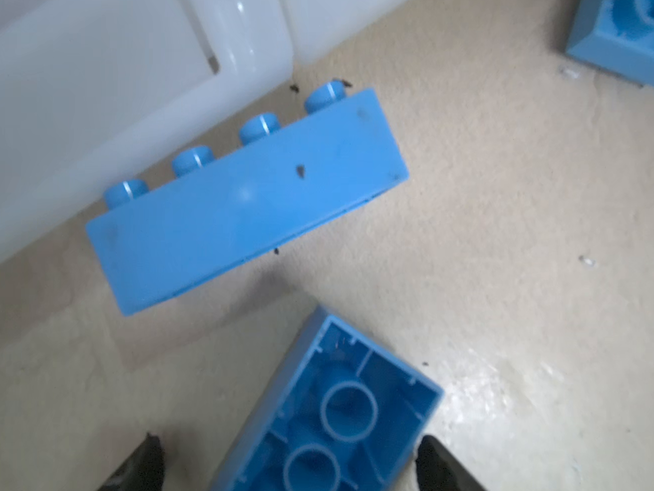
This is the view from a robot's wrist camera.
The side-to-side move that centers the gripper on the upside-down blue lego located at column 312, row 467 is 0.6 cm to the right.
